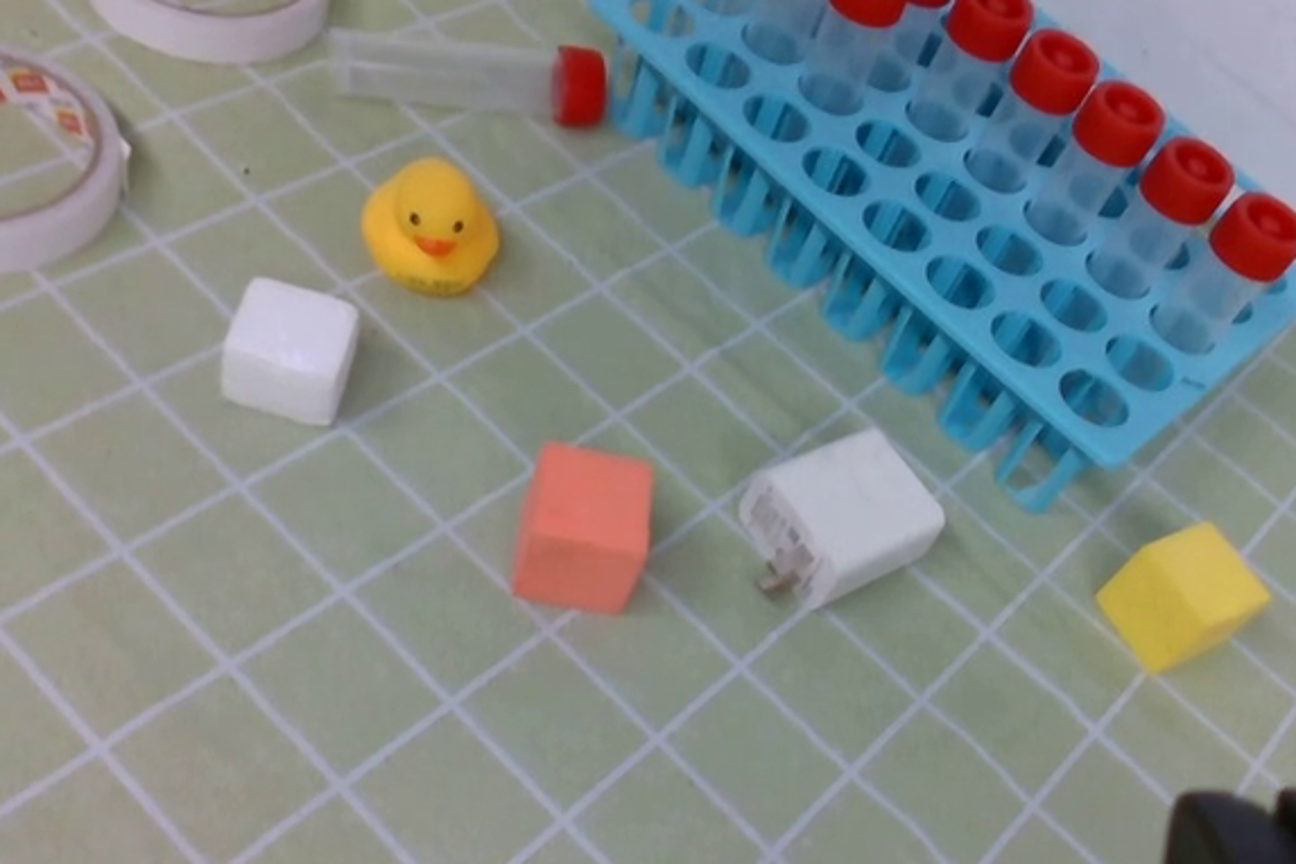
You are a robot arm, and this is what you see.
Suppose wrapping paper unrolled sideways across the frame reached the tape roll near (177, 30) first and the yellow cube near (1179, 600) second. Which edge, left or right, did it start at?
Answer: Left.
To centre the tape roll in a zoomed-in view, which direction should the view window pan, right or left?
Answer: Left.
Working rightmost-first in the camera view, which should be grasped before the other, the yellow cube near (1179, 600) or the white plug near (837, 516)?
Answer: The yellow cube.
